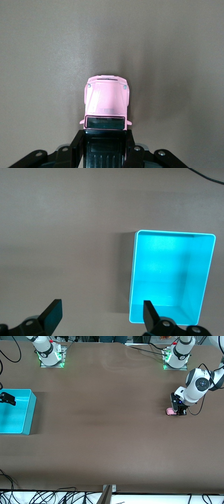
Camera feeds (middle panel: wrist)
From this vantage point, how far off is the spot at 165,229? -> Roughly 48 cm from the viewpoint.
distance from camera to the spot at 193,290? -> Depth: 48 cm.
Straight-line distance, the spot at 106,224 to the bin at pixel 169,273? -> Approximately 30 cm.
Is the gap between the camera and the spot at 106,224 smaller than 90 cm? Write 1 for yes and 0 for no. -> 1
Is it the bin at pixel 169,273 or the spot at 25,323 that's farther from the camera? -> It would be the bin at pixel 169,273.
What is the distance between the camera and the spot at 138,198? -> Roughly 47 cm from the viewpoint.
